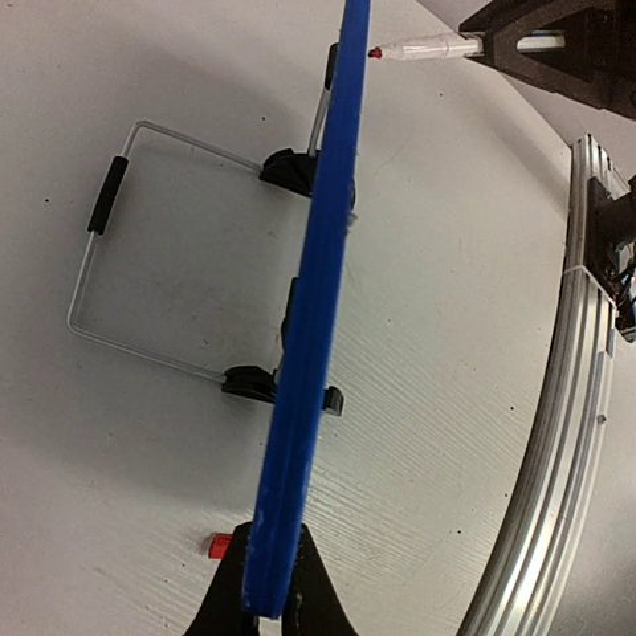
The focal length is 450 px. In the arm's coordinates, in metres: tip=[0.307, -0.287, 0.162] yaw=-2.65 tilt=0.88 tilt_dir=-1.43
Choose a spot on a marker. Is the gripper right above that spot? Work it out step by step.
Marker: pixel (447, 45)
Where the gripper would land: (169, 498)
Offset right in the image ≈ 0.057 m
Offset up in the image ≈ 0.158 m
Image right, in the arm's axes = (cos(yaw), sin(yaw)) = (cos(-2.65), sin(-2.65)) = (-0.882, -0.472)
Image up, in the arm's axes = (-sin(yaw), cos(yaw)) = (0.472, -0.882)
Move = offset right * image right + offset up * image up = 0.057 * (-0.882, -0.472) + 0.158 * (0.472, -0.882) = (0.024, -0.166) m
New position = tip + move = (0.307, -0.287) + (0.024, -0.166) = (0.331, -0.453) m
Length of the move = sqrt(0.024^2 + (-0.166)^2) = 0.168 m
Lined up (within 0.02 m)? 0.168 >= 0.02, so no
